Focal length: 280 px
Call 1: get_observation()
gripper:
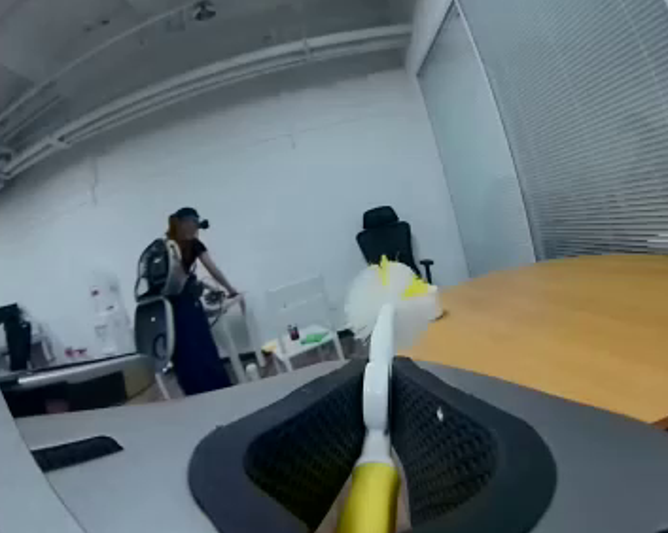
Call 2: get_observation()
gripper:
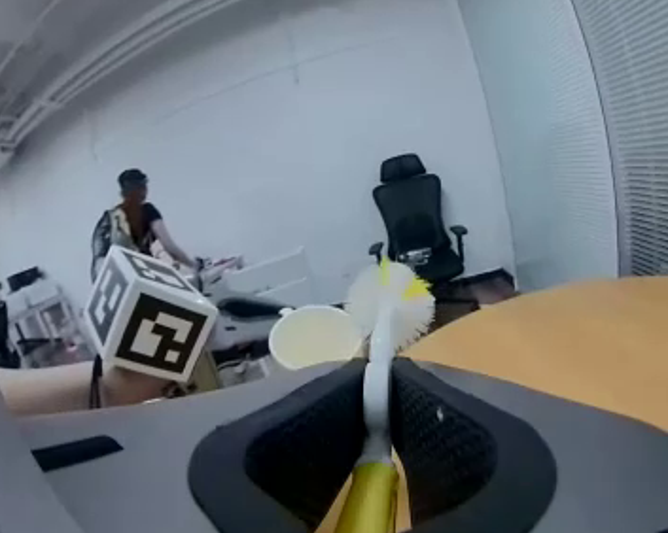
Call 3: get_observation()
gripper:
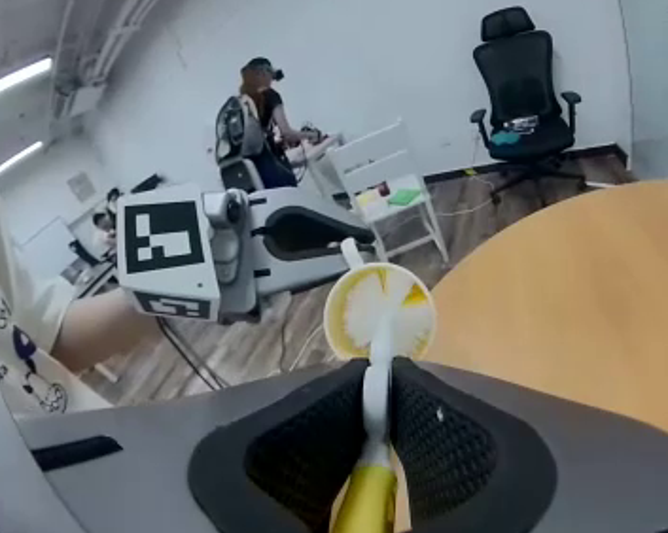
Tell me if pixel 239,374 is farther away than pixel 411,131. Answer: no
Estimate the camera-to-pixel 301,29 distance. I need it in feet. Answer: 6.2 ft
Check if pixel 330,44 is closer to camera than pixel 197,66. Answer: yes
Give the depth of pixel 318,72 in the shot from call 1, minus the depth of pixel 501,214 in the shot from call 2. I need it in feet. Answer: 2.3 ft
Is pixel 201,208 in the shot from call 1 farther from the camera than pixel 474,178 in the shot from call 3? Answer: yes
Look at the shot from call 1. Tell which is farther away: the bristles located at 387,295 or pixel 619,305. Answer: pixel 619,305
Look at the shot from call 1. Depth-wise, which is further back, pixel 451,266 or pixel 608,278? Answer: pixel 451,266
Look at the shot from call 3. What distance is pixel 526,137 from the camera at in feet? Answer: 4.3 ft
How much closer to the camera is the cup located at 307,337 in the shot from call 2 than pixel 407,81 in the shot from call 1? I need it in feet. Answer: 7.4 ft
